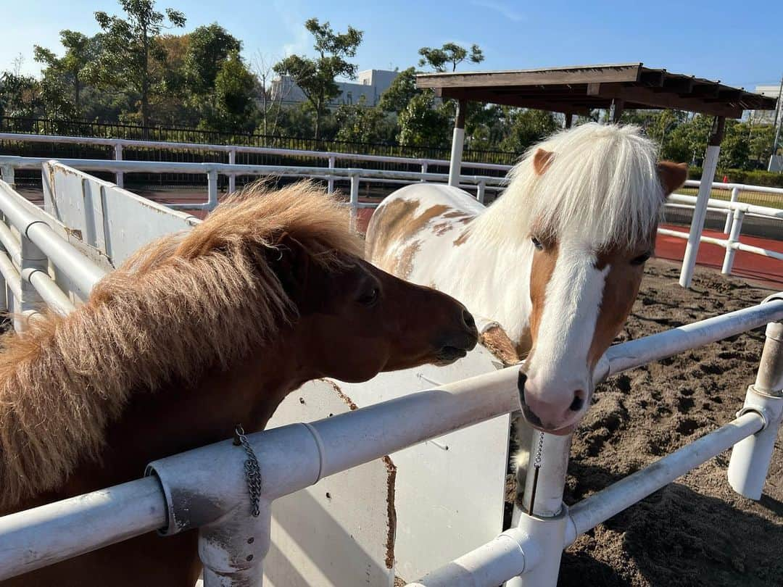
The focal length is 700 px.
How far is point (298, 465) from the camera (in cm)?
96.8
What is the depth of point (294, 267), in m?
1.254
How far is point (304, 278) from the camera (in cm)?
126.2
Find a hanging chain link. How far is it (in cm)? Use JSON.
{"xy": [250, 469], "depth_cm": 93.7}
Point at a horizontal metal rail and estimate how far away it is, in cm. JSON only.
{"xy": [658, 475], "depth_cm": 173.5}
